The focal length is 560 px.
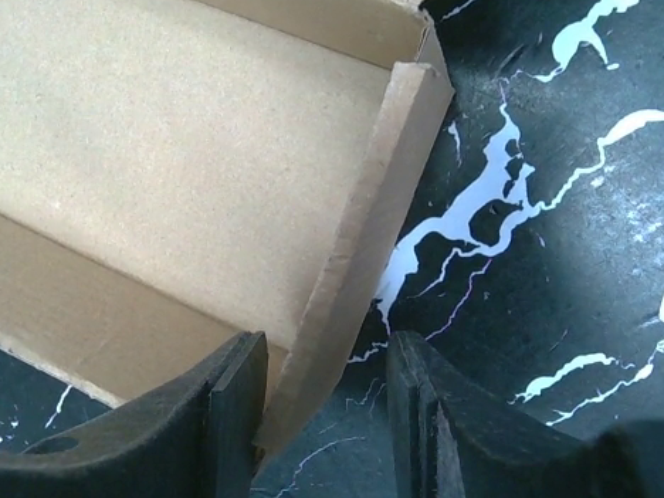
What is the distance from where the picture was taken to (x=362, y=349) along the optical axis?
0.554 ft

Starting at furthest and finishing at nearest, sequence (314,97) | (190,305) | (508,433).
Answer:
(190,305) > (314,97) > (508,433)

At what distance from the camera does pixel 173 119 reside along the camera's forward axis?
6.83 inches

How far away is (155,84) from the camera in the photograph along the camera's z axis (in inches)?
6.83

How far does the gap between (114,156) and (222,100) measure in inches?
1.67

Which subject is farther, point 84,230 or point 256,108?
point 84,230

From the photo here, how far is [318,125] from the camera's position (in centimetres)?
16.2

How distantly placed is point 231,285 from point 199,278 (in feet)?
0.04

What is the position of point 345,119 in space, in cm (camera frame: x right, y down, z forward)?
(0.4, -3.6, 16.0)

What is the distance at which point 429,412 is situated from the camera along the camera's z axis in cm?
10.1

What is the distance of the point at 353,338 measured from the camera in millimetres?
160

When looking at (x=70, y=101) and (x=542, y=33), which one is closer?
(x=542, y=33)

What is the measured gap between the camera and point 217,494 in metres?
0.11

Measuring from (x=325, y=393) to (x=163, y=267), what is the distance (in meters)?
0.07

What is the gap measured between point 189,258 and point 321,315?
7.5cm

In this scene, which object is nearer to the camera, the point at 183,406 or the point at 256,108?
the point at 183,406

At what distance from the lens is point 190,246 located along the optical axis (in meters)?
0.18

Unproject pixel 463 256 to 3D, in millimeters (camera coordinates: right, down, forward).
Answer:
(37, 2, 155)

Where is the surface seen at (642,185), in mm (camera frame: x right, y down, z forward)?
(78, -16, 138)

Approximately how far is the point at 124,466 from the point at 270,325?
11.2cm

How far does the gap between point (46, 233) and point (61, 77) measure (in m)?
0.05

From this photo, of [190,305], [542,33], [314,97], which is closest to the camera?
[542,33]

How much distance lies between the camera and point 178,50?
6.68 inches
